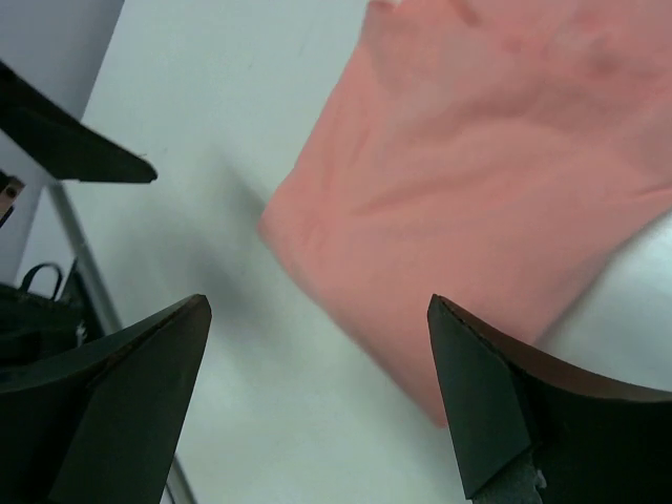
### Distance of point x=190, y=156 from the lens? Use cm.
43.0

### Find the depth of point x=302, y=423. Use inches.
12.3

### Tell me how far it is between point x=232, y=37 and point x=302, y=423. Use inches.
14.1

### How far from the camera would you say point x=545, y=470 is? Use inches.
2.7

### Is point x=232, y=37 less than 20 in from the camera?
yes

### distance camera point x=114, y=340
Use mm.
97

